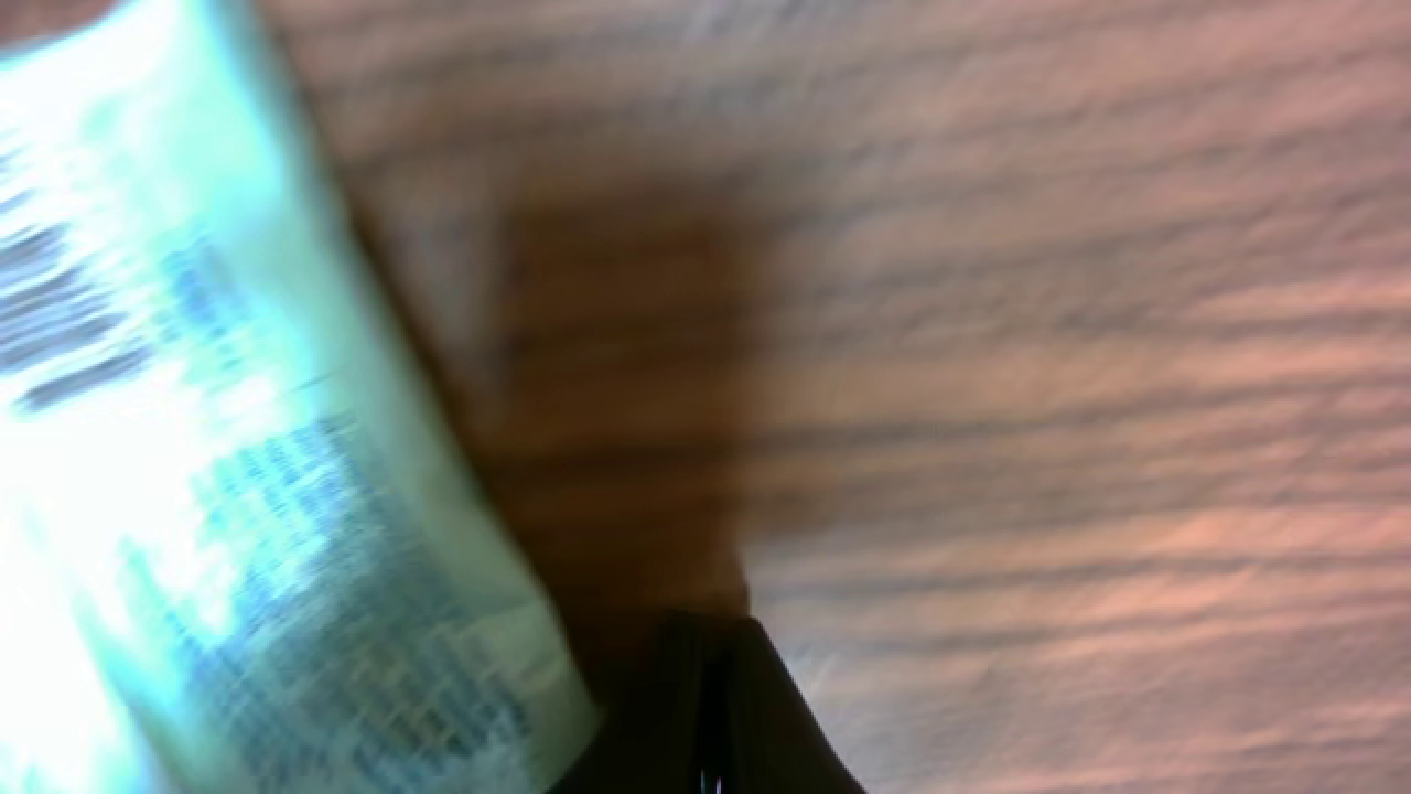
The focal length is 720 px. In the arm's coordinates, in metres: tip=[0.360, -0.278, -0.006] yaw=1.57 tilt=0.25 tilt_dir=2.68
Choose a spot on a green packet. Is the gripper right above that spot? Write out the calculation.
Green packet: at (305, 605)
Where the gripper would land: (699, 645)
Offset right in the picture ≈ -0.049 m
Offset up in the picture ≈ 0.010 m
Picture right, in the arm's axes = (cos(yaw), sin(yaw)) = (cos(1.57), sin(1.57)) = (0.001, 1.000)
Picture up, in the arm's axes = (-sin(yaw), cos(yaw)) = (-1.000, 0.001)
Move = offset right * picture right + offset up * picture up = -0.049 * (0.001, 1.000) + 0.010 * (-1.000, 0.001) = (-0.010, -0.049) m
New position = tip + move = (0.360, -0.278) + (-0.010, -0.049) = (0.350, -0.327) m
Distance to move = sqrt((-0.010)^2 + (-0.049)^2) = 0.050 m
Lined up (within 0.02 m)? 0.050 >= 0.02, so no
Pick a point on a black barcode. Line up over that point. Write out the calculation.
Black barcode: at (76, 349)
Where the gripper would land: (699, 645)
Offset right in the picture ≈ -0.071 m
Offset up in the picture ≈ 0.042 m
Picture right, in the arm's axes = (cos(yaw), sin(yaw)) = (cos(1.57), sin(1.57)) = (0.001, 1.000)
Picture up, in the arm's axes = (-sin(yaw), cos(yaw)) = (-1.000, 0.001)
Move = offset right * picture right + offset up * picture up = -0.071 * (0.001, 1.000) + 0.042 * (-1.000, 0.001) = (-0.042, -0.071) m
New position = tip + move = (0.360, -0.278) + (-0.042, -0.071) = (0.318, -0.349) m
Distance to move = sqrt((-0.042)^2 + (-0.071)^2) = 0.082 m
Lined up already (within 0.02 m)? 0.082 >= 0.02, so no
